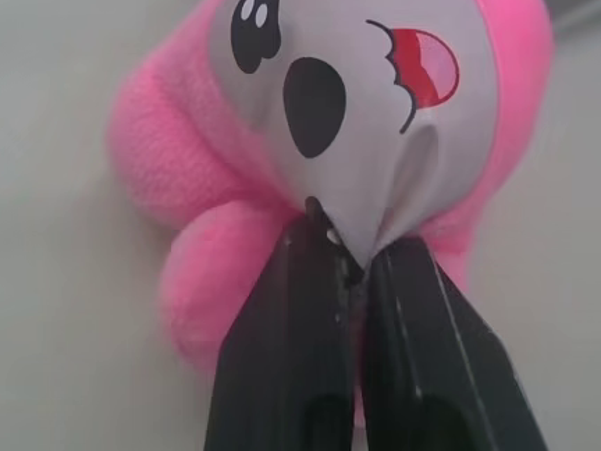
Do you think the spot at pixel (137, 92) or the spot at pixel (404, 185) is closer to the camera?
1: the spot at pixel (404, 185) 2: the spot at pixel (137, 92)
1
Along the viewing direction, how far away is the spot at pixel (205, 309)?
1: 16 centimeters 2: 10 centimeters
2
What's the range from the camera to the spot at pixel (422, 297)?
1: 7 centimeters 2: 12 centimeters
1
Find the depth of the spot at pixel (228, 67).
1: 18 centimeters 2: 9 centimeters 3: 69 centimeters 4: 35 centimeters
2
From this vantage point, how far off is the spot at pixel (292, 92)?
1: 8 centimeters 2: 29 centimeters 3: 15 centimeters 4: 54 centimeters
1
